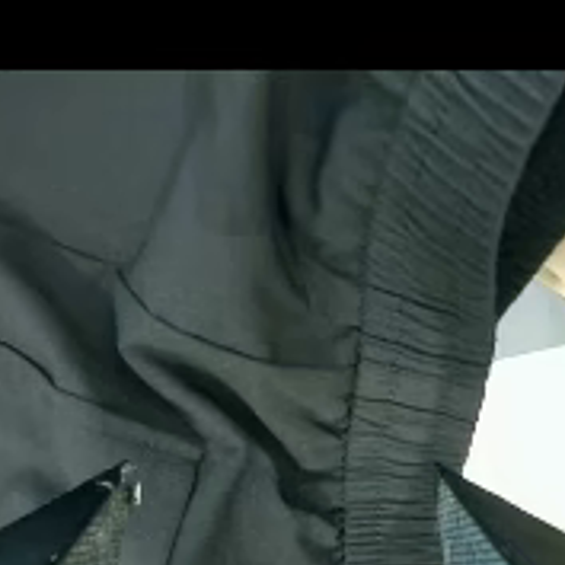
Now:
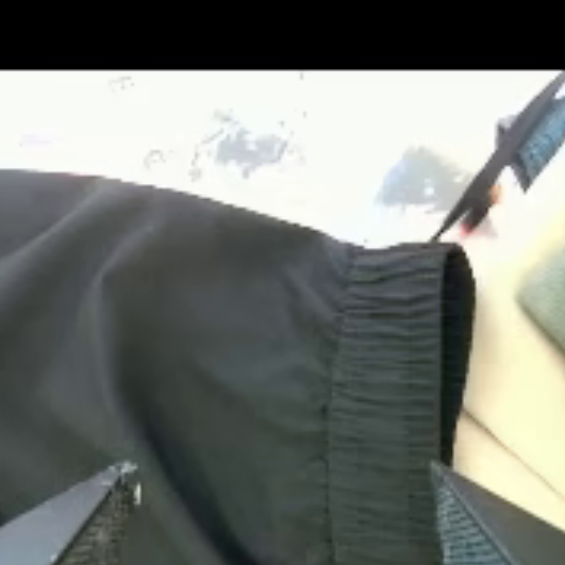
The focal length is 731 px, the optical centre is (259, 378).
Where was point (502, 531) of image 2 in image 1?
on the gripper
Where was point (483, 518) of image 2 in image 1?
on the gripper
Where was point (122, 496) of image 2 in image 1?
on the gripper
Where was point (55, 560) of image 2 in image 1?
on the gripper
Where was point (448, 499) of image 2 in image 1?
on the gripper
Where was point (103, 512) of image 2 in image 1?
on the gripper
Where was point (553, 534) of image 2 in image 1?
on the gripper
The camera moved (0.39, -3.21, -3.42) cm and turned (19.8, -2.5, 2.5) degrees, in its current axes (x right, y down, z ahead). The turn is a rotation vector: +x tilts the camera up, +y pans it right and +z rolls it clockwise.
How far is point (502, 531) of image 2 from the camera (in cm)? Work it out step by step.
Same point in image 1: it moves with the camera, so can't triangulate
Depth ≈ 15.2 cm
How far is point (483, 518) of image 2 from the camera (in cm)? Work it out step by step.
Same point in image 1: it moves with the camera, so can't triangulate
Depth ≈ 15.9 cm
